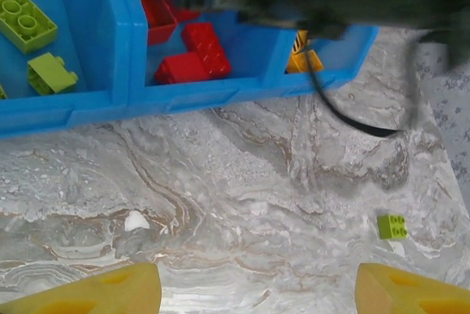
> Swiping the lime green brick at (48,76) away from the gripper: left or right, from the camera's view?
left
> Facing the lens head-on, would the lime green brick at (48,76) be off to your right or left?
right
